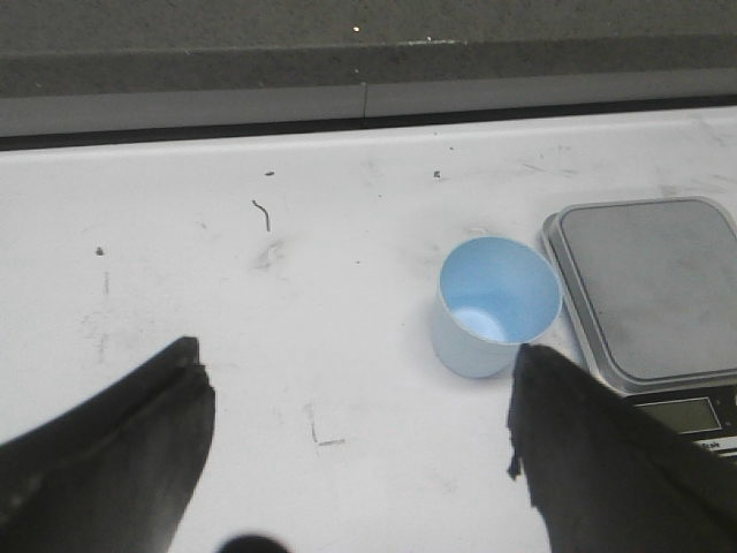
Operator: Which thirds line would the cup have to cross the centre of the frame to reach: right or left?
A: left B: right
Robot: A
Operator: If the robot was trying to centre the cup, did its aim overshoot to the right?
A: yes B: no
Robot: B
